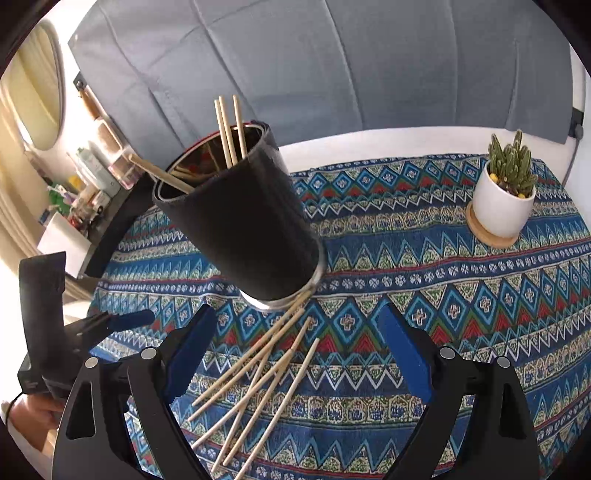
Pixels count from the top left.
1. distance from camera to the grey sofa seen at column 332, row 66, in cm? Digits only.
29.5
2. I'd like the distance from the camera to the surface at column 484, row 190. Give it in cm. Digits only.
17.9
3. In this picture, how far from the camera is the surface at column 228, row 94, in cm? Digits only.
36.1
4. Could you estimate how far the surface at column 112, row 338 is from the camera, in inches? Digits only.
11.7
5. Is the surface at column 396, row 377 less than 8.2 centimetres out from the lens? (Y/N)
N
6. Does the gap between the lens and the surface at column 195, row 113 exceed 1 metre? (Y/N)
N
